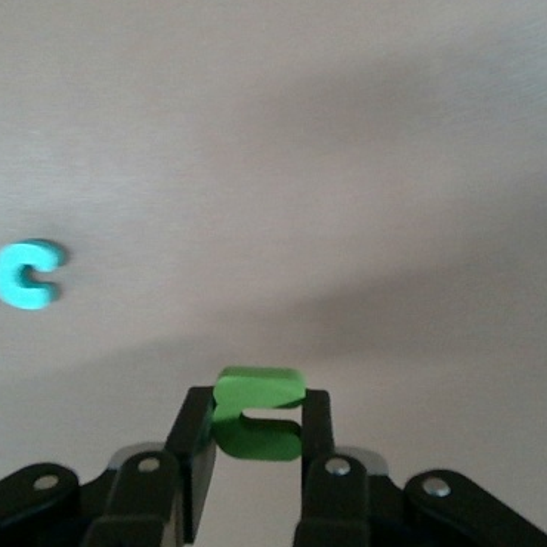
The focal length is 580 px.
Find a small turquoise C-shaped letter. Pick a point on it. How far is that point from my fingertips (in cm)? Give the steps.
Where the fingertips would meet: pixel (256, 438), depth ≈ 16.4 cm
Small turquoise C-shaped letter: pixel (27, 274), depth ≈ 21.0 cm
Forward = object depth - fingertip depth = 21.0 - 16.4 = 4.6 cm
Right of the fingertips ≈ -8.8 cm
Down from the fingertips ≈ -4.3 cm
Total distance = sqrt(forward^2 + right^2 + down^2) = sqrt(4.6^2 + (-8.8)^2 + (-4.3)^2) = 10.8 cm
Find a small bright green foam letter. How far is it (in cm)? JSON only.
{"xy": [259, 439], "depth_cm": 14.8}
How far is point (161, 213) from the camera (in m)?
0.211
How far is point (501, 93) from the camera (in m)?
0.206
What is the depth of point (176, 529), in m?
0.110
